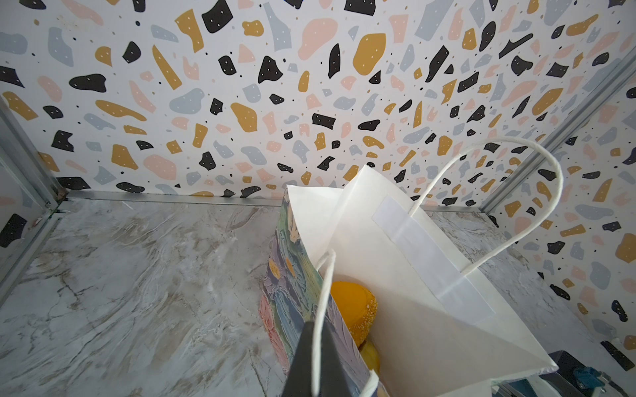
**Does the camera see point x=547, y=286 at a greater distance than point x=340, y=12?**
Yes.

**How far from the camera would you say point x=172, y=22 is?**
0.322 m.

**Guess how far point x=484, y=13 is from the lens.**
0.397 m.

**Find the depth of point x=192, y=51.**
0.349 m.

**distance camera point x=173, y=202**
0.489 m.

